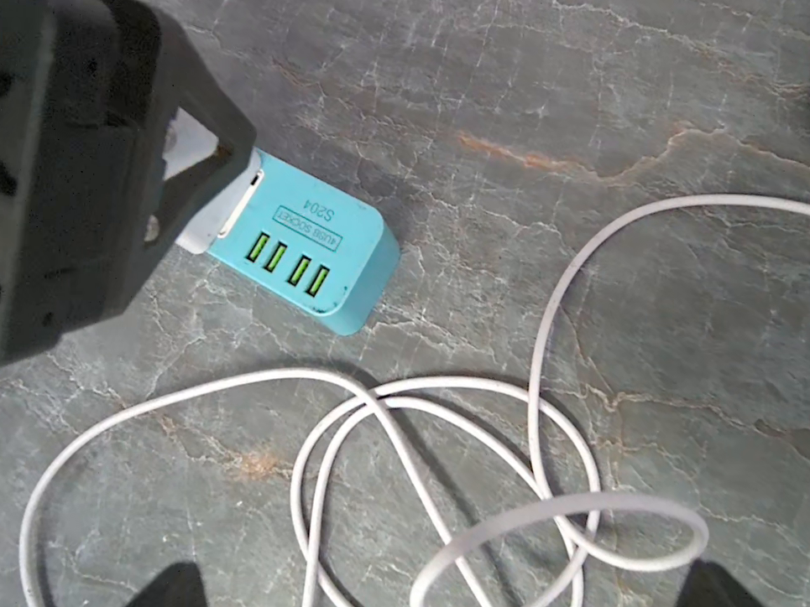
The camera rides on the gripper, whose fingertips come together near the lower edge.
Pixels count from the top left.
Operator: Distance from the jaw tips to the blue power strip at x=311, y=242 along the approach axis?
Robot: ~148 mm.
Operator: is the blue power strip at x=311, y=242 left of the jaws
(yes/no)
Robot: Yes.
